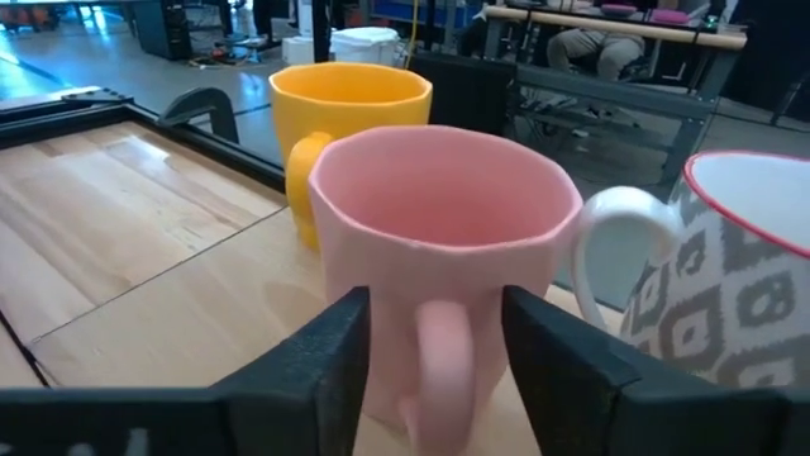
Operator: The patterned mug near (718, 309) is the goal; which way does the pink ceramic mug near (446, 207) move relative to the camera: farther or closer?
Robot: Closer
Operator: Moving the gripper left: does that take it away from the handle near (620, 202)?
Robot: Yep
Operator: In the camera image, which side of the hand is the patterned mug near (718, 309) on: right or left?
Robot: Right
Operator: From the camera's view, compared with the pink ceramic mug near (446, 207), is the patterned mug near (718, 309) right or left?
Robot: Right
Operator: Moving the pink ceramic mug near (446, 207) toward the patterned mug near (718, 309): up or down, as seen in the picture?
Robot: Down
Operator: Does the handle near (620, 202) need to move down or up in the image so that it reaches the patterned mug near (718, 309)?
Robot: Down
Operator: If the gripper moves 0.71 inches forward, will its fingertips undershoot the handle near (620, 202)?
Robot: Yep
